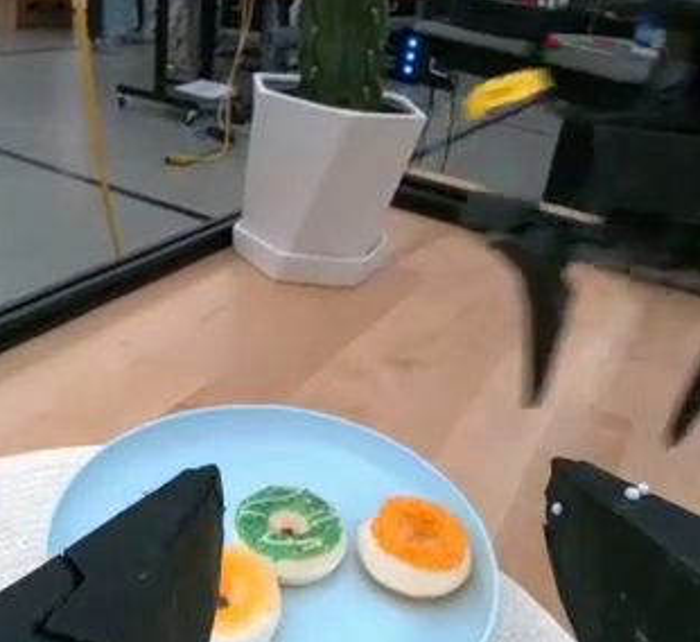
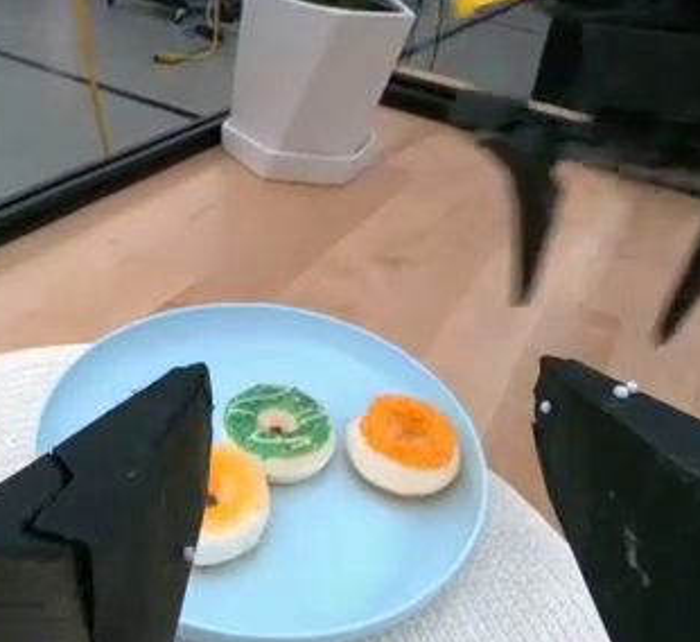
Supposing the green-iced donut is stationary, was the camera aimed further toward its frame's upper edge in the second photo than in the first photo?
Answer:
no
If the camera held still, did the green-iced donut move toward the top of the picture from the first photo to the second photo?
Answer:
yes
